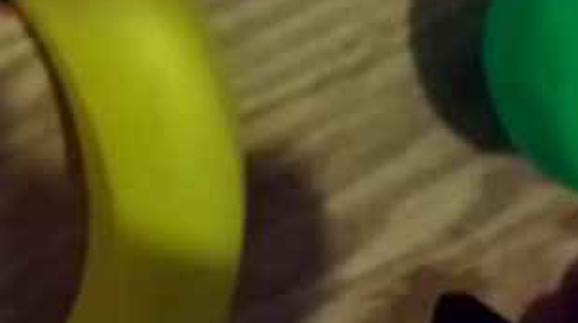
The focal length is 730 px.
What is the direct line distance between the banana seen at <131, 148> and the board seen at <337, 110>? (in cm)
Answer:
6.9 cm
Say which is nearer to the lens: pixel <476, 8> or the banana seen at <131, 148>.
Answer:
the banana seen at <131, 148>
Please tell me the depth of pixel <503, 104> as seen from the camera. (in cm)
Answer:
16.7 cm
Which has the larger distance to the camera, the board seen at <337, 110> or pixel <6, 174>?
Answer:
the board seen at <337, 110>
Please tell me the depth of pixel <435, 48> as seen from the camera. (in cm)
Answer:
19.0 cm
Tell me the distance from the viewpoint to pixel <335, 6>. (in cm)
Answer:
18.0 cm
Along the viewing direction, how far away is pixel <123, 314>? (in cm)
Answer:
14.7 cm
